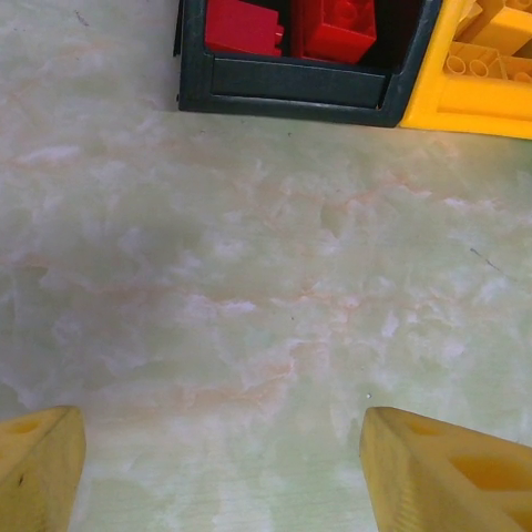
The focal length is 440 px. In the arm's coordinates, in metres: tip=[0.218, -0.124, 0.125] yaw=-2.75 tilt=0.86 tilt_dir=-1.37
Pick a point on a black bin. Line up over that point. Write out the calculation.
Black bin: pixel (300, 89)
Going straight down, the gripper lands at: (171, 407)
Gap right in the image ≈ 0.054 m
Gap up in the image ≈ 0.153 m
Image right, in the arm's axes = (cos(yaw), sin(yaw)) = (cos(-2.75), sin(-2.75)) = (-0.924, -0.382)
Image up, in the arm's axes = (-sin(yaw), cos(yaw)) = (0.382, -0.924)
Move = gap right × image right + gap up × image up = 0.054 × (-0.924, -0.382) + 0.153 × (0.382, -0.924) = (0.009, -0.162) m
Goal = tip + move = (0.218, -0.124) + (0.009, -0.162) = (0.227, -0.286) m
Length of the move = √(0.009² + (-0.162)²) = 0.162 m
Lined up to begin with (within 0.02 m)? 0.162 ≥ 0.02, so no
